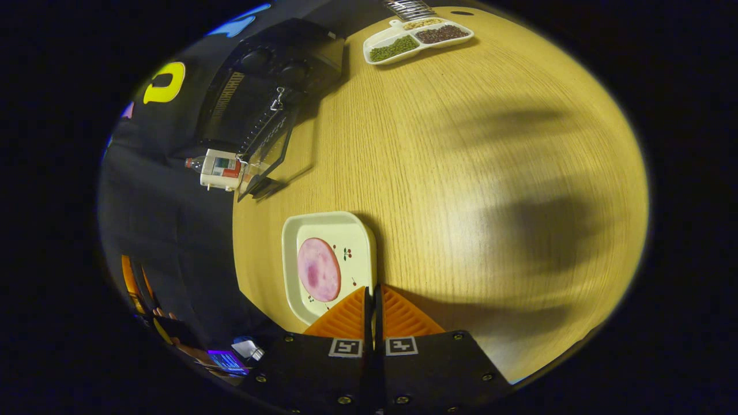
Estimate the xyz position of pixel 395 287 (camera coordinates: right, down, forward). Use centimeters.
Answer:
(1.9, 6.9, 13.4)

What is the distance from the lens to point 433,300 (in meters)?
0.11

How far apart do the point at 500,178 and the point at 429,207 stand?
54 millimetres

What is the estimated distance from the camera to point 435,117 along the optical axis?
0.12 m

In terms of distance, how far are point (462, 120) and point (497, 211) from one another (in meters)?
0.08

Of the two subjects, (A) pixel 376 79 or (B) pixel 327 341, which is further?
(A) pixel 376 79

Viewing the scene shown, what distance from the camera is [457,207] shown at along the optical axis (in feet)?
0.36

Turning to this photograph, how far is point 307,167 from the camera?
0.23 m

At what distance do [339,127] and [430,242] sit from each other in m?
0.18

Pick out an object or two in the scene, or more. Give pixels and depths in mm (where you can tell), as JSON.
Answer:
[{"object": "cream square plate", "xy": [346, 230], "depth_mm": 165}, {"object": "wooden table", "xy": [490, 173], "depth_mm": 98}, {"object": "black electric oven", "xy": [259, 86]}]

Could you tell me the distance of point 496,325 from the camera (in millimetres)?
80

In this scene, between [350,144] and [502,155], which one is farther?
[350,144]

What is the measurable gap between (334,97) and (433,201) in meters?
0.23

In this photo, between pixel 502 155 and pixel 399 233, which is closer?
pixel 502 155

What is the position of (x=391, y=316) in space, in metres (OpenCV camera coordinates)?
(0.012, 0.072, 0.094)

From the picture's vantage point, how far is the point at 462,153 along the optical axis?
111mm

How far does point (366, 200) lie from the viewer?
0.529ft

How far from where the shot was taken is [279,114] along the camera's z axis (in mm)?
218
